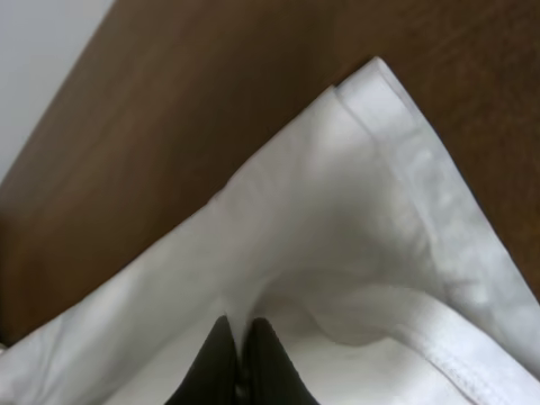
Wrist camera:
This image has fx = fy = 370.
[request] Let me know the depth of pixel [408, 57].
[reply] 17.3 cm
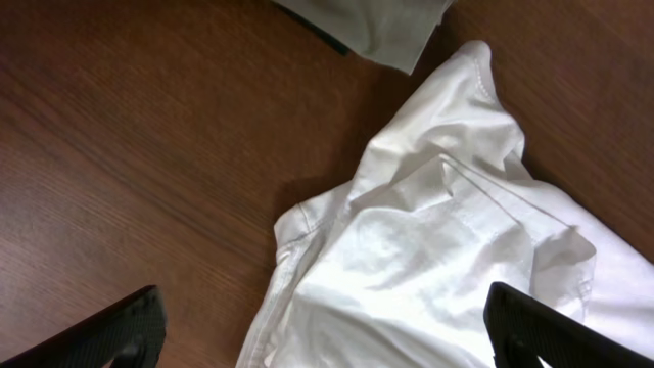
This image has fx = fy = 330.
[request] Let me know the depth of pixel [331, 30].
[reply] 17.2 cm
